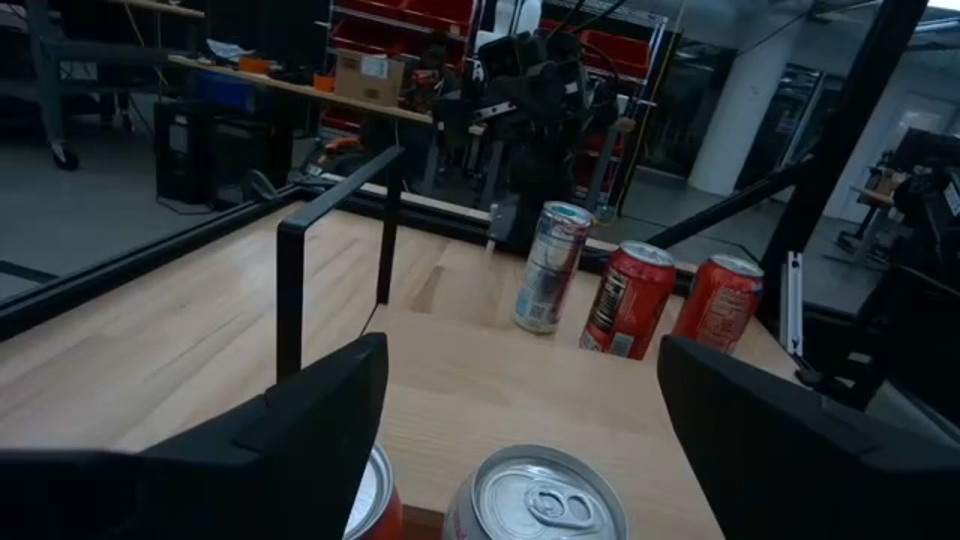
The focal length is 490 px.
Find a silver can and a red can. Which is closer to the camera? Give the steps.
Silver can: pixel (534, 495), depth: about 16.9 cm
Red can: pixel (635, 291), depth: about 45.2 cm
Compare the depths: 16.9 < 45.2
Closer to the camera: silver can
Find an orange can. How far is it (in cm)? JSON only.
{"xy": [381, 503], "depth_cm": 15.2}
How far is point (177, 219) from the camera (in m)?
2.633
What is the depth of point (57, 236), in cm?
220.5
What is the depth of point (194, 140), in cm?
272.4
